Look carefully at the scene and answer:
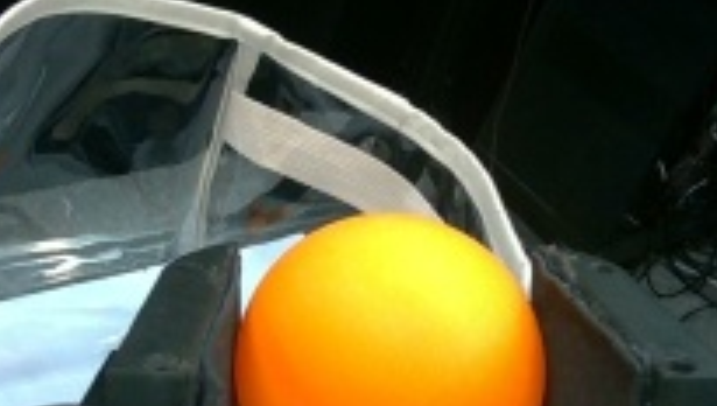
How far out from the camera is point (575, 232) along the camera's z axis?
1.68m

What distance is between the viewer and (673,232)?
179.1 cm

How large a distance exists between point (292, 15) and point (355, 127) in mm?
1141

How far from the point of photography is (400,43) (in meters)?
1.46

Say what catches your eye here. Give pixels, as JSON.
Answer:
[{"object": "orange ball", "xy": [389, 365]}]

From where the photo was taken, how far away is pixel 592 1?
4.579 feet

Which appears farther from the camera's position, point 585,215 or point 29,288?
point 585,215

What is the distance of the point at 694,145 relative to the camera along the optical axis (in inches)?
69.95

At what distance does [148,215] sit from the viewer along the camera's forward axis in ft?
1.32

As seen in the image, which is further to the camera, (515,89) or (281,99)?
(515,89)

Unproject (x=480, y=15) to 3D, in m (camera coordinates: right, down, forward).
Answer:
(0.217, -0.331, 1.397)

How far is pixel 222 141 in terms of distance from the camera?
0.35 meters

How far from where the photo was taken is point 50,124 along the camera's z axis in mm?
324

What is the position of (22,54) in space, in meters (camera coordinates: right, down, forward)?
(-0.130, -0.057, 0.292)

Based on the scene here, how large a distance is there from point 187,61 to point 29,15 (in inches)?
2.55

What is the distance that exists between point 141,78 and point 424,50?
1134 mm

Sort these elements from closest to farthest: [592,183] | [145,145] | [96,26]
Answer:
[96,26]
[145,145]
[592,183]

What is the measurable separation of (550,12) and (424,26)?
0.23m
